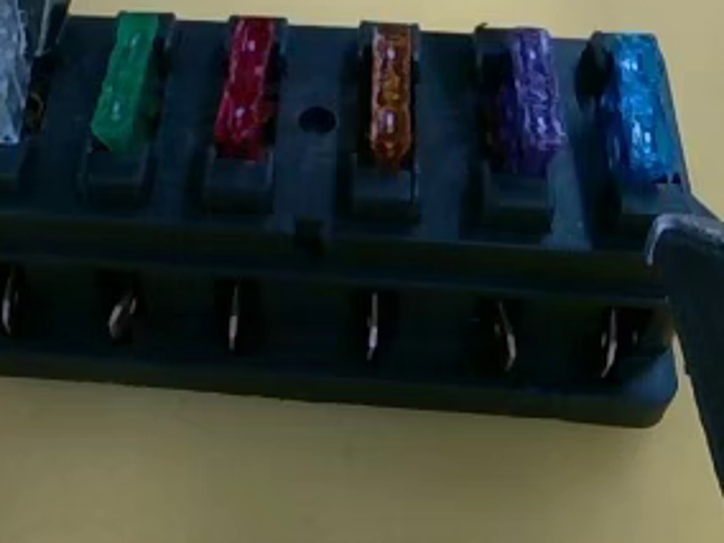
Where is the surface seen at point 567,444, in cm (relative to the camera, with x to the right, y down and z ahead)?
(2.6, 2.2, 13.6)

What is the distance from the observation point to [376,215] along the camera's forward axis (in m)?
0.119

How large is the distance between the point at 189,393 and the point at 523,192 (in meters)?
0.052

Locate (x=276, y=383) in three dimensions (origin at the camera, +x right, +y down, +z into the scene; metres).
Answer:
(-0.011, 0.015, 0.132)

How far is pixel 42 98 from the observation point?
123 millimetres

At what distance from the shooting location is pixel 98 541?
12.1 cm

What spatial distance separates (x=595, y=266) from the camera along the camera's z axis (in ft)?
0.399

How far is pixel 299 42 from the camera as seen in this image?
0.133 meters

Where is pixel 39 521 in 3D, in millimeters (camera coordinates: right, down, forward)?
(-40, 31, 122)

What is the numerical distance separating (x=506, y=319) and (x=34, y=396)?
2.47 inches

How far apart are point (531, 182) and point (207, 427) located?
2.05 inches

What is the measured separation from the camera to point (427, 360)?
0.133m

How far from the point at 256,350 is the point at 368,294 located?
0.056 ft

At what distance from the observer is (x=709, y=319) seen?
0.314 ft

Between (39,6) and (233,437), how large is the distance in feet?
0.198

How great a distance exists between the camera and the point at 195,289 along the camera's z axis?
12.4 cm

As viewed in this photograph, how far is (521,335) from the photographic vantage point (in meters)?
0.131

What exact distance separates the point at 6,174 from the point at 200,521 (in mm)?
49
